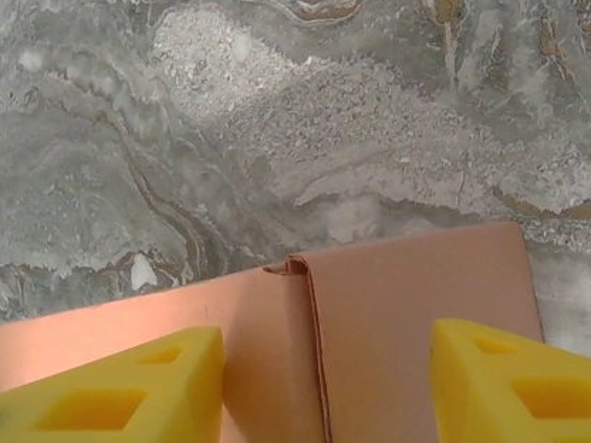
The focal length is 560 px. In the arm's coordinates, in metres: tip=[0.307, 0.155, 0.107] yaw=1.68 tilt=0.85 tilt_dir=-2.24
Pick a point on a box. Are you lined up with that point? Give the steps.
Box: pixel (405, 325)
Where the gripper would land if lowered straight down: (329, 349)
Gap right in the picture ≈ 0.001 m
Gap up in the picture ≈ 0.000 m
Picture right, in the arm's axes = (cos(yaw), sin(yaw)) = (cos(1.68), sin(1.68)) = (-0.109, 0.994)
Picture up, in the arm's axes = (-sin(yaw), cos(yaw)) = (-0.994, -0.109)
Move = gap right × picture right + gap up × picture up = 0.001 × (-0.109, 0.994) + 0.000 × (-0.994, -0.109) = (0.000, 0.001) m
New position = tip + move = (0.307, 0.155) + (0.000, 0.001) = (0.307, 0.156) m
Distance to move = √(0.000² + 0.001²) = 0.001 m
Lined up (within 0.02 m)? 0.001 < 0.02, so yes
